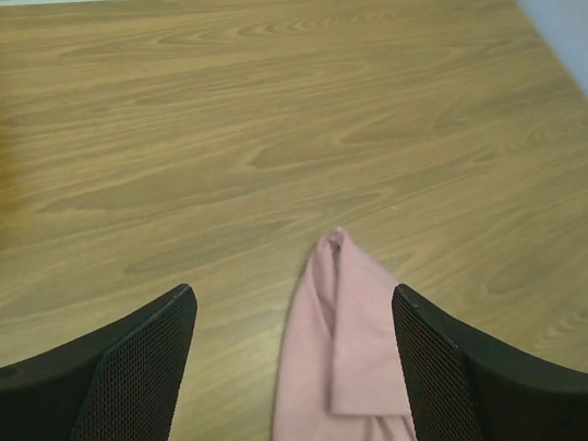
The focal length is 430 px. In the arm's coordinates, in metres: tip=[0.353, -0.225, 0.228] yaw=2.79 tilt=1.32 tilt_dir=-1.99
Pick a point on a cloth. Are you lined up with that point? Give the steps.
Cloth: pixel (344, 437)
Going straight down, the gripper lands at: (227, 377)
Offset right in the picture ≈ 0.095 m
Offset up in the picture ≈ -0.043 m
Picture right, in the arm's axes = (cos(yaw), sin(yaw)) = (cos(2.79), sin(2.79)) = (-0.939, 0.344)
Picture up, in the arm's axes = (-sin(yaw), cos(yaw)) = (-0.344, -0.939)
Move = offset right · picture right + offset up · picture up = 0.095 · (-0.939, 0.344) + (-0.043) · (-0.344, -0.939) = (-0.074, 0.073) m
Target = tip + move = (0.353, -0.225) + (-0.074, 0.073) = (0.279, -0.152) m
Distance to move = √((-0.074)² + 0.073²) = 0.104 m
Lined up (within 0.02 m)? 0.104 ≥ 0.02, so no
